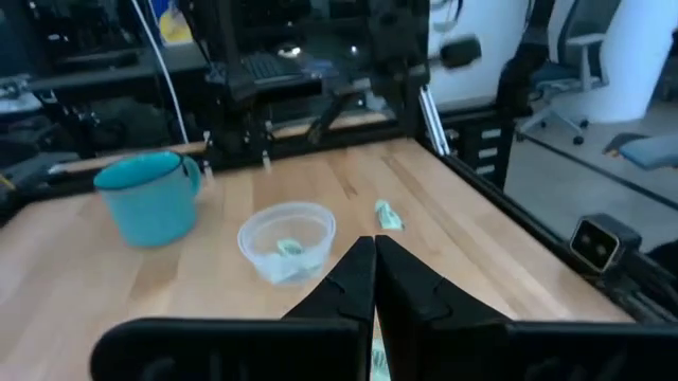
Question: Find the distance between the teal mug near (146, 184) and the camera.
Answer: 40.7 cm

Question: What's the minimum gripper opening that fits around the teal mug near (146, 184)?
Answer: 13.8 cm

